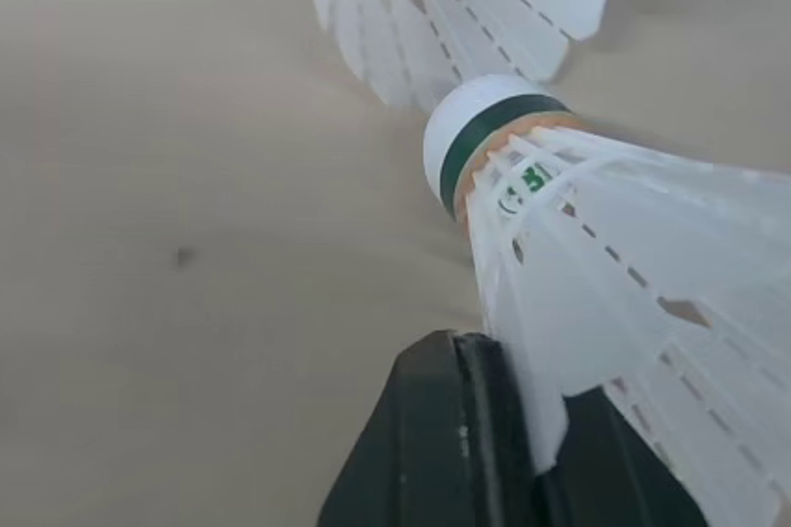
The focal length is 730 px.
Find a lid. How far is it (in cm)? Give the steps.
Pixel: (492, 101)
Endpoints: (426, 175), (530, 82)
Apparent size = √((530 − 426)² + (175 − 82)²) = 140 px
True size ≈ 2.3 cm
Distance from the camera = focal length × true size / apparent size = 730 × 2.3 / 140 = 12.0 cm
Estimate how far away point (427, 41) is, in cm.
14.2
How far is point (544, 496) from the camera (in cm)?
6.3
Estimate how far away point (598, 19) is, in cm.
14.5
